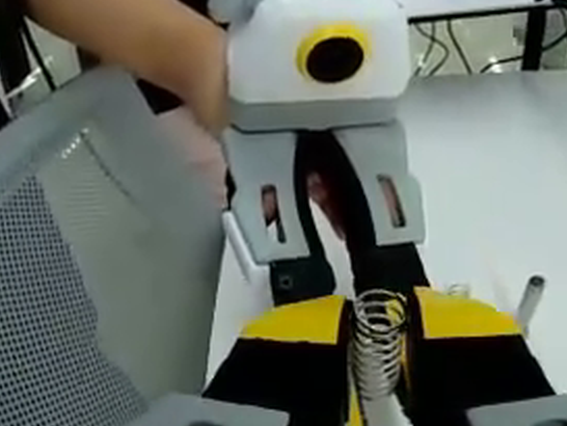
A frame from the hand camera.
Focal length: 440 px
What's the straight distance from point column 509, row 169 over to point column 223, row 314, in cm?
30.7 centimetres or so.
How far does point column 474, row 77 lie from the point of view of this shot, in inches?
I'd say 22.4 inches.
